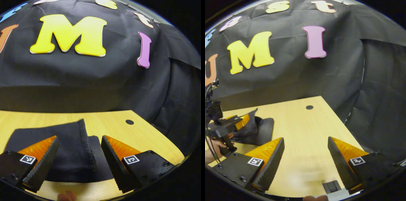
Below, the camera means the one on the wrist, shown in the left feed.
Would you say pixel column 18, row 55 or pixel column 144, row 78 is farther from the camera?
pixel column 144, row 78
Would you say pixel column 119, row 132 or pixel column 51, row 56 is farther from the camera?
pixel column 119, row 132
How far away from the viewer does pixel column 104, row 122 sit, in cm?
48.3
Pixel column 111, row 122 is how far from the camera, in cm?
49.7
